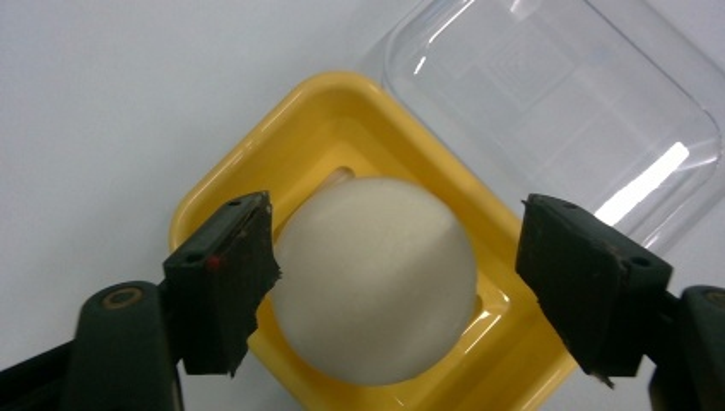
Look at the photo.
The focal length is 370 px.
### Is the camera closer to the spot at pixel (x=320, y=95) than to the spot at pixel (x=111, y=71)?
Yes.

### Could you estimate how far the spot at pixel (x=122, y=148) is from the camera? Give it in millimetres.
164 mm.

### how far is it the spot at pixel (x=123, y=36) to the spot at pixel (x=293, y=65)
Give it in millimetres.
80 mm.

